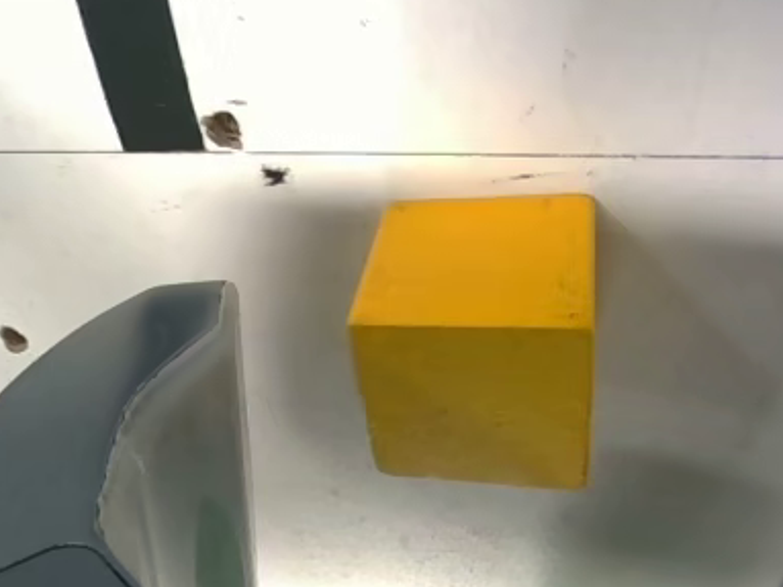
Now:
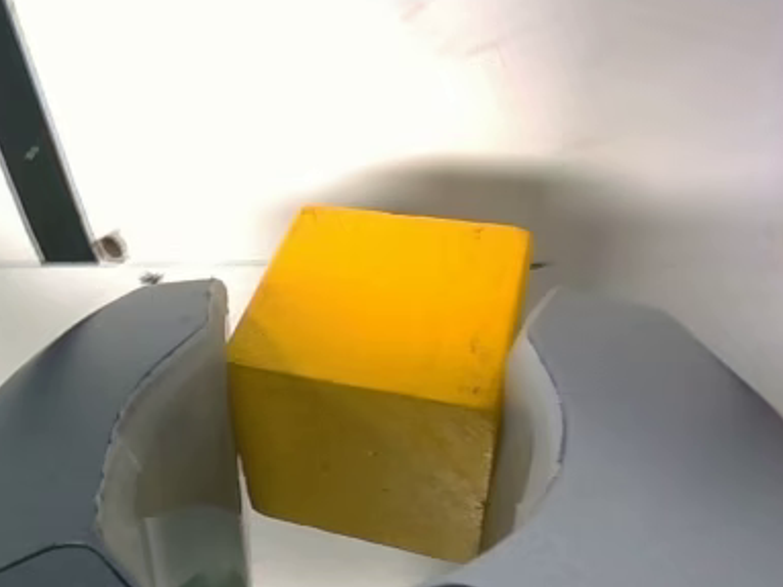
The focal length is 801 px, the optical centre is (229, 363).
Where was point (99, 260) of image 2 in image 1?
[206, 144]
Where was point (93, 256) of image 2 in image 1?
[197, 138]
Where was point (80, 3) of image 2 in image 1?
out of view
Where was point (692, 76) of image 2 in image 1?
out of view
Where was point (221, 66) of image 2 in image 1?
out of view
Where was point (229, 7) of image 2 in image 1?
out of view
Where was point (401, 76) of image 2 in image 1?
out of view
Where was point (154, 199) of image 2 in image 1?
[291, 60]
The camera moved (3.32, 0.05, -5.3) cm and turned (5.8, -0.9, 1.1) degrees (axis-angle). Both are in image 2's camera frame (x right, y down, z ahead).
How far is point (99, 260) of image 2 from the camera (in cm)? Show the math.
Same point in image 1: (206, 144)
Lens distortion: small
Corrected for the turn = (206, 144) rotated by (-5.8, 0.9, -1.1) degrees = (216, 229)
Shift in x = 216 - 99 = 117 px
Pixels from centre = 216 - 229 = -13 px
Depth = (focal length * move right - pixels from centre * move ahead) / shift = (801 * 3.32 - (-13) * (-5.3)) / 117 = (2659.32 - 68.9) / 117 = 2590.42 / 117 = 22.1 cm
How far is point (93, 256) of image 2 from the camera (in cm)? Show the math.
Same point in image 1: (197, 138)
Lens distortion: small
Corrected for the turn = (197, 138) rotated by (-5.8, 0.9, -1.1) degrees = (207, 224)
Shift in x = 207 - 93 = 114 px
Pixels from centre = 207 - 229 = -22 px
Depth = (focal length * move right - pixels from centre * move ahead) / shift = (801 * 3.32 - (-22) * (-5.3)) / 114 = (2659.32 - 116.6) / 114 = 2542.72 / 114 = 22.3 cm
